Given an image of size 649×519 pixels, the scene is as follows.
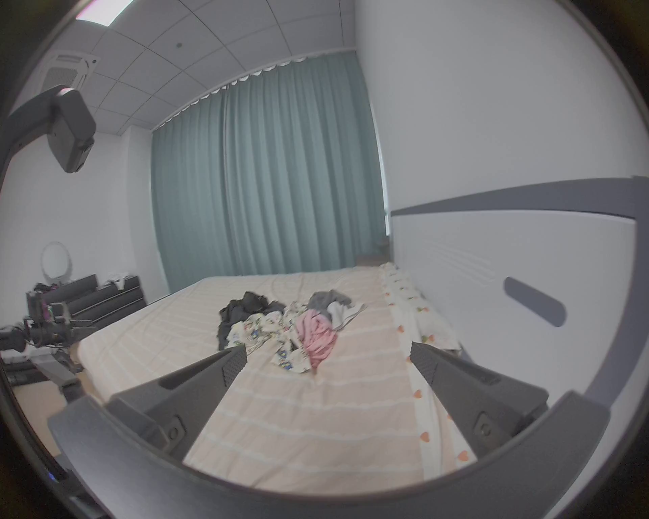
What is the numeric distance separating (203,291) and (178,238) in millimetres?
1787

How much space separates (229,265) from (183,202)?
1.202 metres

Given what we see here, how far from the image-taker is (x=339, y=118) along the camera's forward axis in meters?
1.348

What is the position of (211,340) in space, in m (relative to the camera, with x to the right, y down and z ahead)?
(-0.428, 0.303, 0.558)

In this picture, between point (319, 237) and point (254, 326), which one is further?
point (319, 237)

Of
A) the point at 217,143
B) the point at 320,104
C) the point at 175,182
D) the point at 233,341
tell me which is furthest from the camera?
the point at 175,182

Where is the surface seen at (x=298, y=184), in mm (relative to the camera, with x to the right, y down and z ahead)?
(-253, -737, 1616)

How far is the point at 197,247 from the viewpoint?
1.951 m

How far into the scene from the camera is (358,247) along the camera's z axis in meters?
1.732

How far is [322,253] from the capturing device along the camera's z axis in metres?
1.731

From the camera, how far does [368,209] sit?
5.373 feet

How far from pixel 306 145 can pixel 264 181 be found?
1.808 ft

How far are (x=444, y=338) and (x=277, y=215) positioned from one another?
172.7 cm

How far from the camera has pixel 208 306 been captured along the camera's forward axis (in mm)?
804

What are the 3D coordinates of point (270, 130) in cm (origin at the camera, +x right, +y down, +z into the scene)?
(-54.1, -129.7, 146.0)

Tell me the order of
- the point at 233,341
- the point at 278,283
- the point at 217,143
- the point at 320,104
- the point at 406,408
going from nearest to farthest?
the point at 406,408 < the point at 233,341 < the point at 278,283 < the point at 320,104 < the point at 217,143

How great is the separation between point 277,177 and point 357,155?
31.57 inches

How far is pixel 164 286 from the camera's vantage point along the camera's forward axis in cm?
218.0

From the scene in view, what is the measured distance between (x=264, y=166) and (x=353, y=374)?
1854 mm

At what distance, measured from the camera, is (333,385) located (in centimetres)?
35.9

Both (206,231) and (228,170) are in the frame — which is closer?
(228,170)

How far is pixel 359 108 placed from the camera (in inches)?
50.77

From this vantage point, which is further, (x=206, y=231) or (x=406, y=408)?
(x=206, y=231)
